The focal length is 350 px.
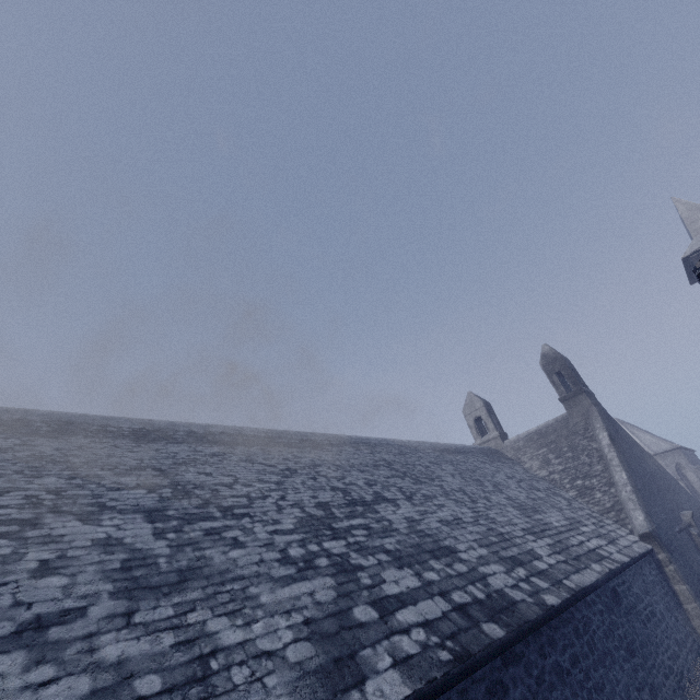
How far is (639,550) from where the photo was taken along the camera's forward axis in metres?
10.2

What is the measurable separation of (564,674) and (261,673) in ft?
17.1

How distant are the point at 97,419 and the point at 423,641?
29.8ft

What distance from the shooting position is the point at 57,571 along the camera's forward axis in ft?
13.5

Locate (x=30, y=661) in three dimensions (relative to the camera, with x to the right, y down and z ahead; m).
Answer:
(-2.79, 2.71, 3.05)

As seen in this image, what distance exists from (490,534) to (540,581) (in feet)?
5.40

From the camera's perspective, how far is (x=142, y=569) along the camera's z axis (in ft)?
14.8

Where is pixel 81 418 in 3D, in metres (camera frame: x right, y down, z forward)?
(-6.85, 1.74, 8.93)

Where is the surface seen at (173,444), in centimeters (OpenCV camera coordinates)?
(-474, 254, 940)

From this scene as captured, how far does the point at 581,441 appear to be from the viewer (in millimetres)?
17062

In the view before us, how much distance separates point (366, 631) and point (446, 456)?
1264cm

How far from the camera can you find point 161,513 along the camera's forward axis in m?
5.93

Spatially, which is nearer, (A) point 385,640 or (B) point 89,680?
(B) point 89,680

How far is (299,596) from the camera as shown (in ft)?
15.4

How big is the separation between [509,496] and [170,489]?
1082 centimetres

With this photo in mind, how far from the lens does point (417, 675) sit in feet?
12.9

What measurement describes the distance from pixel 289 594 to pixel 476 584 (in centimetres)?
346

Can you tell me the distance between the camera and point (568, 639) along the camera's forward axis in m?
6.16

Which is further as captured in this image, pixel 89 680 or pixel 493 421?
pixel 493 421

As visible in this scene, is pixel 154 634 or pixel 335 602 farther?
pixel 335 602

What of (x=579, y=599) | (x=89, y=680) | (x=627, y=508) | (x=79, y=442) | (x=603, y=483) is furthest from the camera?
(x=603, y=483)

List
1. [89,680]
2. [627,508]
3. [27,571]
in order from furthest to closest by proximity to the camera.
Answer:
[627,508]
[27,571]
[89,680]

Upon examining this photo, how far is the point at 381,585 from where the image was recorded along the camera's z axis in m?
5.37
